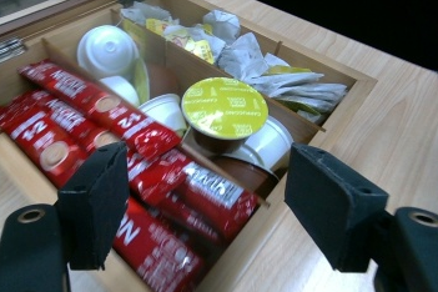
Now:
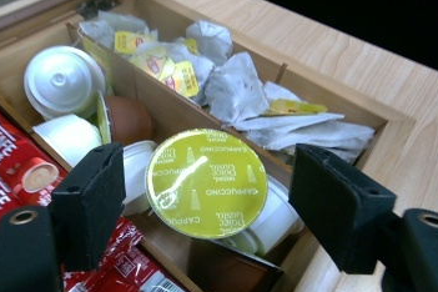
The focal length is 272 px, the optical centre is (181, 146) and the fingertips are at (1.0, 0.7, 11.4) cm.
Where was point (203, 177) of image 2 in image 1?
[222, 104]
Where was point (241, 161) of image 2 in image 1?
[249, 96]
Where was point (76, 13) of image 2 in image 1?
[117, 2]
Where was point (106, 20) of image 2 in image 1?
[140, 9]
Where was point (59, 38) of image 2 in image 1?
[105, 19]
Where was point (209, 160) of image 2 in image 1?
[226, 95]
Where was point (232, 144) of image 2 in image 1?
[242, 86]
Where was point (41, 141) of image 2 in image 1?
[103, 85]
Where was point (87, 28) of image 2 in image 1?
[126, 13]
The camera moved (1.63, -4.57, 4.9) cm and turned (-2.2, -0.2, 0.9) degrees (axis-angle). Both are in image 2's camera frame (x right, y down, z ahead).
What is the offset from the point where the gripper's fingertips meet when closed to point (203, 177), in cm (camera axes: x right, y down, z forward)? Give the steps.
In image 1: (222, 104)
Lens distortion: small
Corrected for the turn = (222, 104) rotated by (2.2, 0.2, -0.9) degrees = (222, 93)
Shift in y = 93 - 177 = -84 px
Pixels from centre = 93 - 146 = -53 px
Depth = (focal length * move down - pixels from centre * move ahead) / shift = (272 * (-4.57) - (-53) * 4.9) / (-84) = (-1243.04 - (-259.7)) / (-84) = -983.34 / (-84) = 11.7 cm
Right of the camera = (x - centre x) * depth / focal length = (203 - 181) * 11.7 / 272 = 0.9 cm
Down from the camera = (y - centre y) * depth / focal length = (177 - 146) * 11.7 / 272 = 1.3 cm
Offset = (right, down, depth) - fingertips = (0.9, 1.3, 11.7) - (1.0, 0.7, 11.4) = (-0.1, 0.6, 0.3) cm
If I closed now, would that point be between the fingertips? yes
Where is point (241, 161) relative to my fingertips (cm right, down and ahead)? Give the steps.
In image 1: (249, 96)
Lens distortion: small
Corrected for the turn = (249, 96) rotated by (2.2, 0.2, -0.9) degrees = (250, 84)
Shift in y = 84 - 161 = -77 px
Pixels from centre = 84 - 146 = -62 px
Depth = (focal length * move down - pixels from centre * move ahead) / shift = (272 * (-4.57) - (-62) * 4.9) / (-77) = (-1243.04 - (-303.8)) / (-77) = -939.24 / (-77) = 12.2 cm
Right of the camera = (x - centre x) * depth / focal length = (241 - 181) * 12.2 / 272 = 2.7 cm
Down from the camera = (y - centre y) * depth / focal length = (161 - 146) * 12.2 / 272 = 0.7 cm
Offset = (right, down, depth) - fingertips = (2.7, 0.7, 12.2) - (1.0, 0.7, 11.4) = (1.7, 0.0, 0.8) cm
If I closed now, would that point be between the fingertips? maybe
